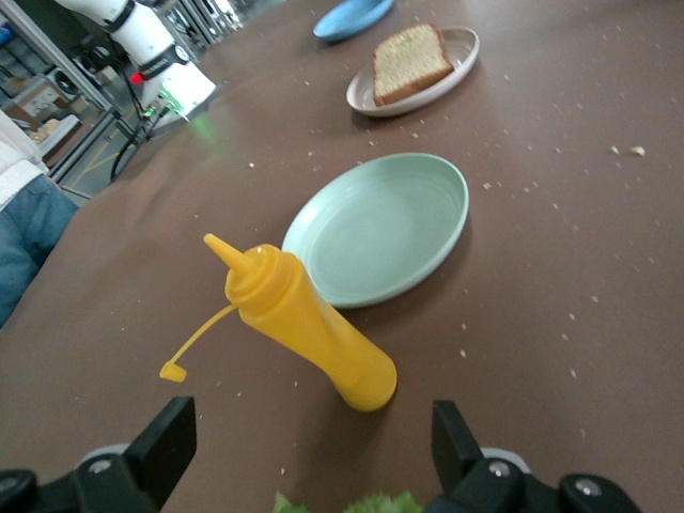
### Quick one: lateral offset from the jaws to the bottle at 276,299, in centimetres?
Left: 2.5 centimetres.

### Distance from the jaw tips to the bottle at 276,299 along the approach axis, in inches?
2.3 inches.

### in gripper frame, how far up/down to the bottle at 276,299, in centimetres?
Up: 3.1 centimetres.

